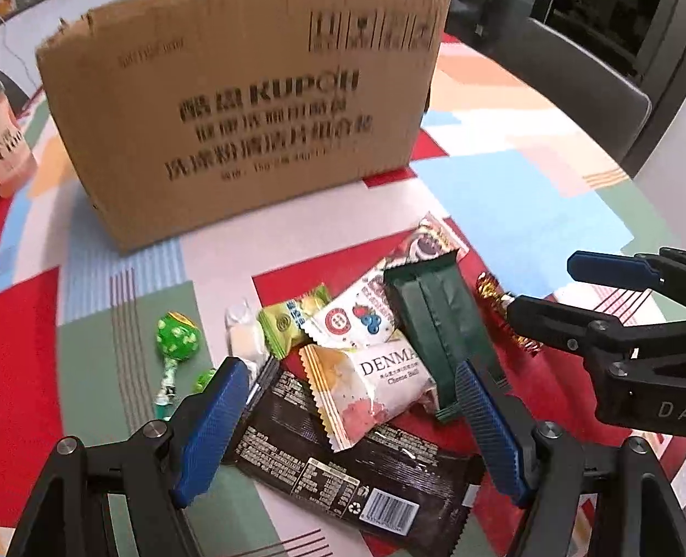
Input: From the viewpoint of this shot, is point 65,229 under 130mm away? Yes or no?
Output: no
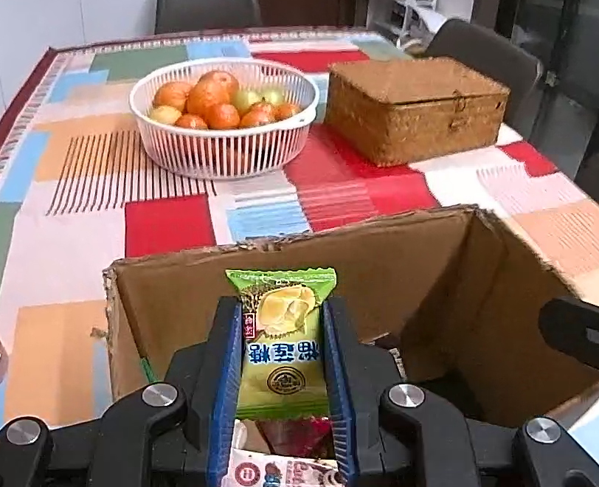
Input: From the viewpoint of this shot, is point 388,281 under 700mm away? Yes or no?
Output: yes
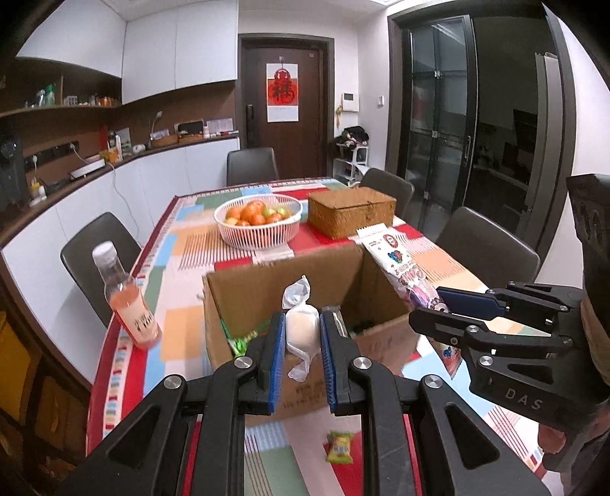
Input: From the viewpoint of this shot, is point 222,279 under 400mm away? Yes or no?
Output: yes
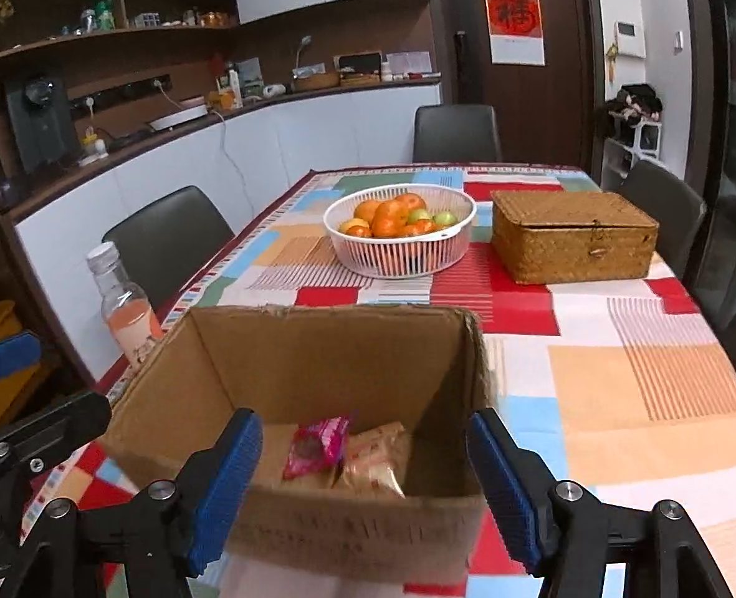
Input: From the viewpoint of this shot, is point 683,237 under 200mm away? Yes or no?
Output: no
